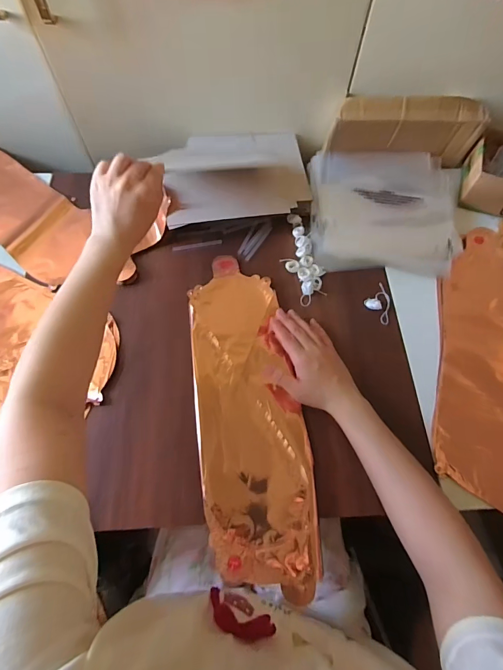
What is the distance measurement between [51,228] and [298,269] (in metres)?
0.407

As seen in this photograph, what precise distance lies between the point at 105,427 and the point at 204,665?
27.8cm

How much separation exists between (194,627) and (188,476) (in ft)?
0.577

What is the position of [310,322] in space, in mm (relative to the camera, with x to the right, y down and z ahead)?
(86, -18, 516)

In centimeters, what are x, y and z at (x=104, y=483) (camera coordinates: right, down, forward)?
(-17.5, 17.7, 42.4)

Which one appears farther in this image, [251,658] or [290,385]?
[290,385]

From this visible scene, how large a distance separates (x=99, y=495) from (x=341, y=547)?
0.360 metres

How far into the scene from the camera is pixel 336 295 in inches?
21.55

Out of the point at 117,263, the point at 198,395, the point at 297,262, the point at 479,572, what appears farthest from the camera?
the point at 297,262

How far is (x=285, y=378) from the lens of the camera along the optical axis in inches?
17.63

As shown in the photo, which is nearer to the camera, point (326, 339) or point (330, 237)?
point (326, 339)

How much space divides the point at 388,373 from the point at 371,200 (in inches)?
11.62

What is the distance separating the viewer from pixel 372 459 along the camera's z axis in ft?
1.353

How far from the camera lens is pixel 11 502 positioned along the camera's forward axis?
247 millimetres

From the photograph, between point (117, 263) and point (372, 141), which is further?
point (372, 141)

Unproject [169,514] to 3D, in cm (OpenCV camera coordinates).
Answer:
(-9.6, 21.1, 41.9)

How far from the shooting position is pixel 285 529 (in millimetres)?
412

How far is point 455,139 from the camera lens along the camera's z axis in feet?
2.009

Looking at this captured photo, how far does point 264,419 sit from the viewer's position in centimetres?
46.2

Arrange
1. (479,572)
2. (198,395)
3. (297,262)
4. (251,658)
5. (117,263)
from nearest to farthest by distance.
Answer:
(251,658)
(479,572)
(117,263)
(198,395)
(297,262)

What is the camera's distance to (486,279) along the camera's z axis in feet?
1.816

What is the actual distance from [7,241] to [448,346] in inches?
27.79

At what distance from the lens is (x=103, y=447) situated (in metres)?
0.438
